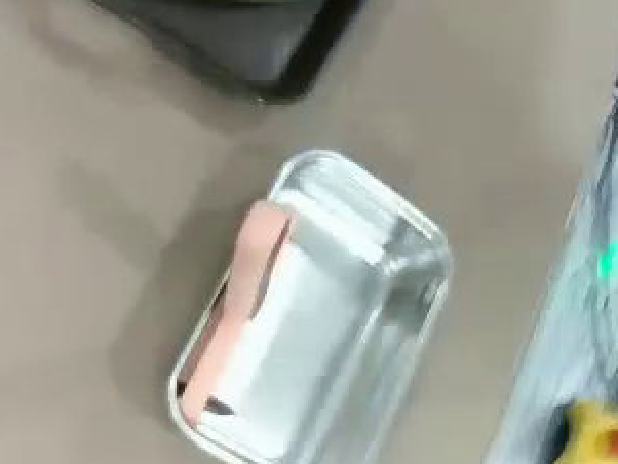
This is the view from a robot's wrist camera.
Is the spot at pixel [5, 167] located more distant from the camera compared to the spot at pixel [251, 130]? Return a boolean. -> False
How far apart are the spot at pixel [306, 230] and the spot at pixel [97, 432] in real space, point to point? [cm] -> 18.4 centimeters.
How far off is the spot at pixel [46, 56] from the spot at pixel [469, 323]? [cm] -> 34.2 centimeters.
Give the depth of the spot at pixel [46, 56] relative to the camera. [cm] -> 42.8 centimeters.
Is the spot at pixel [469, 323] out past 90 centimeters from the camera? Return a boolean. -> False
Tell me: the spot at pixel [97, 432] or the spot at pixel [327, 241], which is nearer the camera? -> The spot at pixel [97, 432].
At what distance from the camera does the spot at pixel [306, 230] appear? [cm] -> 48.5 centimeters.
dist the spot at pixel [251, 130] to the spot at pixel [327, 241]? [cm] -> 8.8 centimeters.
